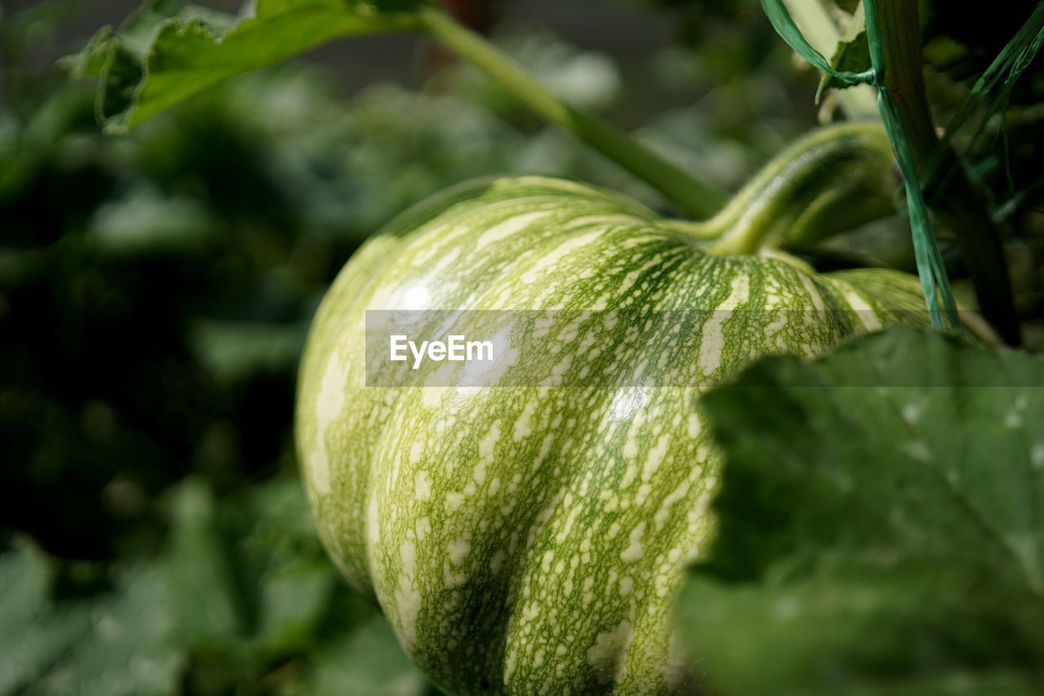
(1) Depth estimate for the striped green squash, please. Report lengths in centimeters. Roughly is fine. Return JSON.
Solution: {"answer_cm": 39}
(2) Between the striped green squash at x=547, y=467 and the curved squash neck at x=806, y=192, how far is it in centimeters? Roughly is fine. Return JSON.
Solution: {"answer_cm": 13}
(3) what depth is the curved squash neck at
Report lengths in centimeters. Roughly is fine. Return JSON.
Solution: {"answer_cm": 44}
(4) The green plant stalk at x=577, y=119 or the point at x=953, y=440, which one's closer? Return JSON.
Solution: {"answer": "point at x=953, y=440"}
